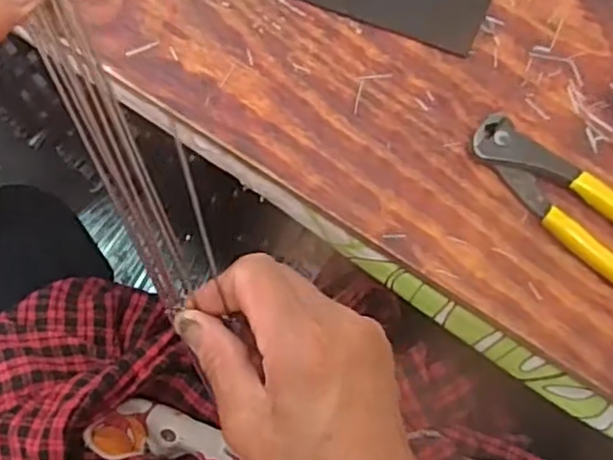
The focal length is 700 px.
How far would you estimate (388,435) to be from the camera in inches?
11.42

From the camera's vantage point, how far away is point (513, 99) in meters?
0.437

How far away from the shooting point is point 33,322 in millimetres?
539

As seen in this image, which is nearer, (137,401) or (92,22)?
(92,22)

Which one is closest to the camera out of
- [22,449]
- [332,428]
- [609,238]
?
[332,428]

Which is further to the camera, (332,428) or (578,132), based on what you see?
(578,132)

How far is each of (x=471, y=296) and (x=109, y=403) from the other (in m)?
0.257

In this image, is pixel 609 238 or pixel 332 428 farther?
pixel 609 238

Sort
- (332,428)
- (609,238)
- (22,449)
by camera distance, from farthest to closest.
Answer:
1. (22,449)
2. (609,238)
3. (332,428)

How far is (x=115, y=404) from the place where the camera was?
47.9 centimetres

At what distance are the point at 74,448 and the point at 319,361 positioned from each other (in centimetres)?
27.9

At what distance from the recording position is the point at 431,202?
418mm

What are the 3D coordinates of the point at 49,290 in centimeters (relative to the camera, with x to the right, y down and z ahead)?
(-21.7, 5.1, 57.4)

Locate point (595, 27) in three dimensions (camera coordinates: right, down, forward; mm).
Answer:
(177, -123, 456)

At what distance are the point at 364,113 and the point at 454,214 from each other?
8.0 cm

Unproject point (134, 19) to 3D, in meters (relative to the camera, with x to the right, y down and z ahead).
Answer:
(-0.105, -0.126, 0.428)

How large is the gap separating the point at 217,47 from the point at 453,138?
0.151 m

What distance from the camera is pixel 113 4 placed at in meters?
0.428

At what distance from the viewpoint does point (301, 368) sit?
27.5 centimetres

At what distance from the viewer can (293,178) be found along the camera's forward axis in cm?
41.6

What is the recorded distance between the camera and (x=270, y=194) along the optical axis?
1.442 ft

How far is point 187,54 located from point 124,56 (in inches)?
1.46

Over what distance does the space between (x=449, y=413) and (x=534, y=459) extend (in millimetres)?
69
